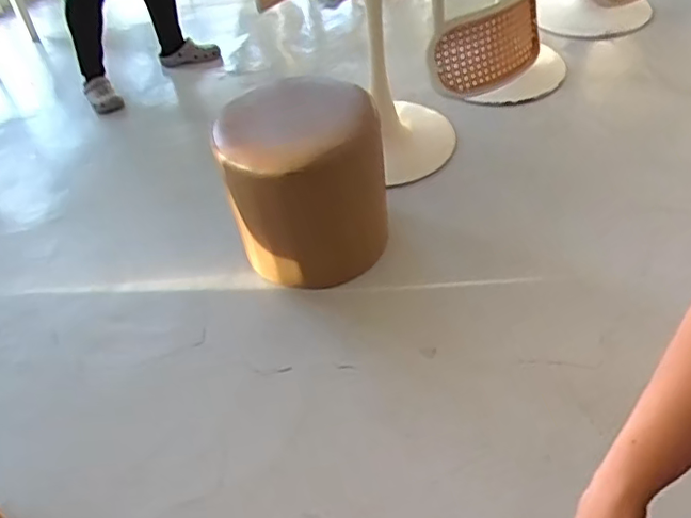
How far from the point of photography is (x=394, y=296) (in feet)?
5.21

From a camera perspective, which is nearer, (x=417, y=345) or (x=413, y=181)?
(x=417, y=345)

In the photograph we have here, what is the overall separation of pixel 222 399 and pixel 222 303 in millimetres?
244

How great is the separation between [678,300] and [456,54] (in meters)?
0.92

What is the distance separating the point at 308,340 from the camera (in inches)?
59.25

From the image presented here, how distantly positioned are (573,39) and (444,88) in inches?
39.99

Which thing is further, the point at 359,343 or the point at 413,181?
the point at 413,181

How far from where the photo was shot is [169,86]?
95.85 inches

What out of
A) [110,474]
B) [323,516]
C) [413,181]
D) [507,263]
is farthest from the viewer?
[413,181]

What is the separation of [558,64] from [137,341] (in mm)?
1709

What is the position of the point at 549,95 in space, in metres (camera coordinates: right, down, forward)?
(0.721, -0.578, 2.263)

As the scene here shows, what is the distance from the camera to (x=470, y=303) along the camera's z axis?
5.153 ft

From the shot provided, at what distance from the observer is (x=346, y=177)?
164.1 cm

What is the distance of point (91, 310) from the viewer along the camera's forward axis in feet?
5.52

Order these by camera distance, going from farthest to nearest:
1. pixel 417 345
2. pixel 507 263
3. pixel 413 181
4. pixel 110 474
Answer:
1. pixel 413 181
2. pixel 507 263
3. pixel 417 345
4. pixel 110 474

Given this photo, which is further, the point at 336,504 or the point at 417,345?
the point at 417,345

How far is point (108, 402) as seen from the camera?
1473 millimetres

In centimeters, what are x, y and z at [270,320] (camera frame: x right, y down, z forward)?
(-18.0, 14.7, 153.6)

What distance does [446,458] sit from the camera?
131.5 cm

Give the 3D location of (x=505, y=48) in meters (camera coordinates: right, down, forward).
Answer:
(0.393, -0.515, 1.569)

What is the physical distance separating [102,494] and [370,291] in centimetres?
74.9

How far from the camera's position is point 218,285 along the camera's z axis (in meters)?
1.66

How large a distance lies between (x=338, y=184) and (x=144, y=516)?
34.73 inches
